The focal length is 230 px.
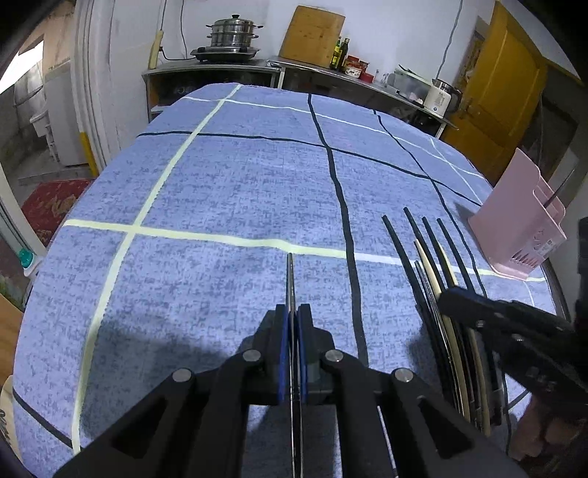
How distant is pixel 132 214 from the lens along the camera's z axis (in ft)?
0.464

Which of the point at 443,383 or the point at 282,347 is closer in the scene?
the point at 282,347

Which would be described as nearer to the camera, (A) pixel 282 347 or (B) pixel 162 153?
(A) pixel 282 347

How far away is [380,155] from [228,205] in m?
0.238

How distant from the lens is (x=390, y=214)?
204 mm

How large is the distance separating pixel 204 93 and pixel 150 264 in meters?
0.397

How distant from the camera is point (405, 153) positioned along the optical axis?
1.045 feet

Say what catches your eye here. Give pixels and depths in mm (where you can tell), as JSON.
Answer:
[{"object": "blue cloth", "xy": [239, 176], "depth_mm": 189}, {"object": "yellow door", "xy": [499, 85]}, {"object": "cutting board", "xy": [312, 35]}, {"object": "steel pot", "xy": [233, 37]}, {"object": "kettle", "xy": [439, 97], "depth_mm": 850}, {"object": "thin metal chopstick", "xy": [290, 279], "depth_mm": 140}]

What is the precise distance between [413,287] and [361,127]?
0.324 meters

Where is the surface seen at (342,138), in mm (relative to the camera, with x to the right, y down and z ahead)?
(75, -167, 294)

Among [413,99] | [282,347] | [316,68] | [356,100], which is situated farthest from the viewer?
[356,100]

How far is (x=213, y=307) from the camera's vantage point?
0.388ft

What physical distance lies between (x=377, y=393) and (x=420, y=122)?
5.802ft

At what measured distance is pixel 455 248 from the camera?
197 millimetres

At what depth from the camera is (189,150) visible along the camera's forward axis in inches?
7.93

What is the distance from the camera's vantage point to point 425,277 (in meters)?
0.165

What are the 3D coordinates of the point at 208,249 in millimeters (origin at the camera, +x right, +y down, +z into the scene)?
(-53, -2, 139)

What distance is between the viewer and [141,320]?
10.3 cm
